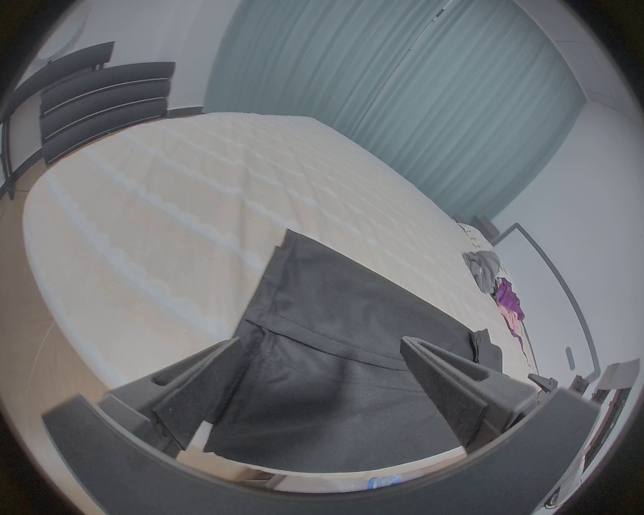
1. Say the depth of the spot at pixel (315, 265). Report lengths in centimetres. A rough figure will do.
Looks like 19 centimetres.
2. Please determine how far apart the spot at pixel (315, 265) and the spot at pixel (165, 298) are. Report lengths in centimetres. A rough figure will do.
15 centimetres or so.
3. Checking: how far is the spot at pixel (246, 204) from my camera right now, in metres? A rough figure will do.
Roughly 0.21 metres.
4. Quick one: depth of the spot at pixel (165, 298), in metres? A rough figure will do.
Somewhere near 0.11 metres.
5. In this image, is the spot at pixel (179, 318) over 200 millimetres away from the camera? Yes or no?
No.
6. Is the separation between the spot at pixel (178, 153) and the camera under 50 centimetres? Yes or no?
Yes.
